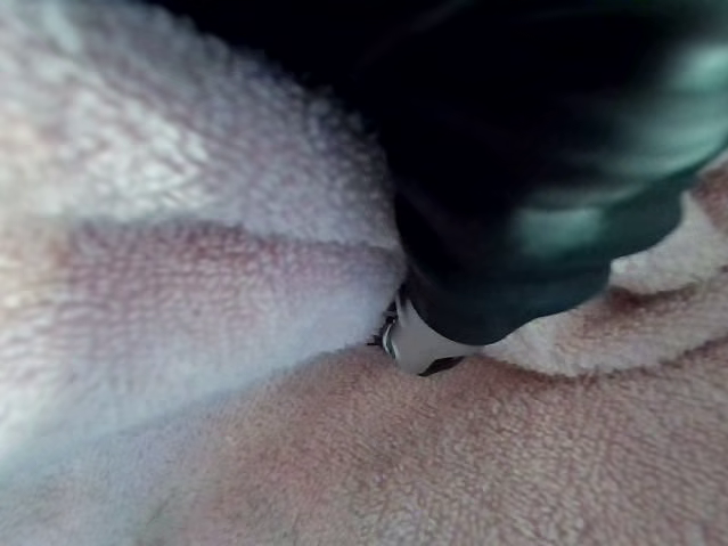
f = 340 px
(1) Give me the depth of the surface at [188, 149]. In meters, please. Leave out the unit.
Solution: 0.053
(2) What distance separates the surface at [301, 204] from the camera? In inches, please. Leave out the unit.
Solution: 2.6
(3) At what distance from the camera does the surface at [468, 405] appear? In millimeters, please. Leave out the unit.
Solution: 91
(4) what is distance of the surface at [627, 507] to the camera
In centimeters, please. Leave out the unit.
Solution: 7.0
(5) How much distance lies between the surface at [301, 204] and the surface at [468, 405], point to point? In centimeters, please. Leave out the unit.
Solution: 6.8
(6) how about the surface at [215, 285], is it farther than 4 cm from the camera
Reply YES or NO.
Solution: YES
